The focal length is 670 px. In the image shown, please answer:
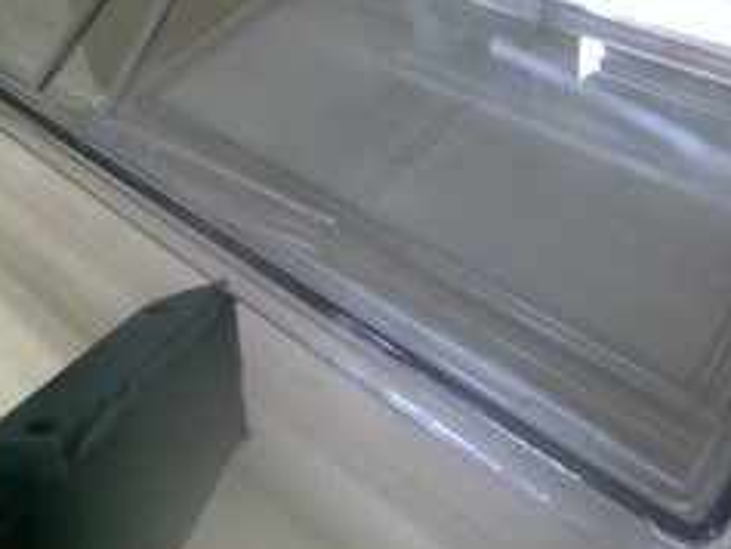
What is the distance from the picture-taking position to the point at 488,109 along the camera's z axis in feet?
0.749

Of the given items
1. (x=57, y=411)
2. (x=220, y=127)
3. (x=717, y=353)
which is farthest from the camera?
(x=220, y=127)

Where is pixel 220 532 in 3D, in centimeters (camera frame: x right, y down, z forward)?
(-3.4, 6.2, 16.8)

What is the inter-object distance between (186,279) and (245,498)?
0.253 ft

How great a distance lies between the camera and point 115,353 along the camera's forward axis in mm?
78

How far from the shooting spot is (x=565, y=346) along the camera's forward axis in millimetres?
170

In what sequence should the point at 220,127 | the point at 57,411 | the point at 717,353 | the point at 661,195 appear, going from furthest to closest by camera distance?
the point at 220,127 → the point at 661,195 → the point at 717,353 → the point at 57,411

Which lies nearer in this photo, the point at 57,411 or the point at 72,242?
the point at 57,411

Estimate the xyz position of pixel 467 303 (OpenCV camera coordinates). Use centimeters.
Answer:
(2.9, 0.8, 18.5)

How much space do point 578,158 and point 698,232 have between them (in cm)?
4.6

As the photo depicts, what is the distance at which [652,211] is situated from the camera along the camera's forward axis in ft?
0.615

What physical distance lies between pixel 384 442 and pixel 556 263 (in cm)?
6.9

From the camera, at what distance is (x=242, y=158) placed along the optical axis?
24.4cm

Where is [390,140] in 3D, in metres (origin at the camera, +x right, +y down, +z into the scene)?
(0.009, -0.046, 0.232)

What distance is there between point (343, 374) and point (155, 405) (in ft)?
0.328

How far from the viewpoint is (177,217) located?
103 millimetres

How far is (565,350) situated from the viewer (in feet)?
0.557

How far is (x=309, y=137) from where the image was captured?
24.2cm

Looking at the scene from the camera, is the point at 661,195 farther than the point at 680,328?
Yes

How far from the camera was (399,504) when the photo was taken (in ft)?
0.526

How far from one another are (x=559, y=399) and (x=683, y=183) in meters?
0.080

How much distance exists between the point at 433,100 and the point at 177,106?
10.1cm
